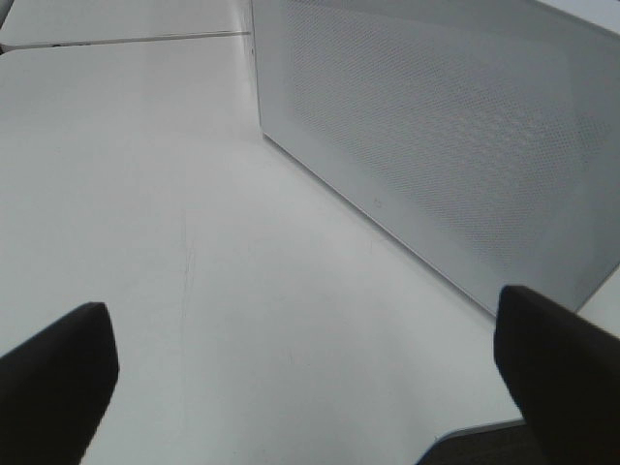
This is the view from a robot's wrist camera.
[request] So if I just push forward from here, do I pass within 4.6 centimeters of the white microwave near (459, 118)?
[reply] No
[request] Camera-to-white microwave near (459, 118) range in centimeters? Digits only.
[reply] 31.7
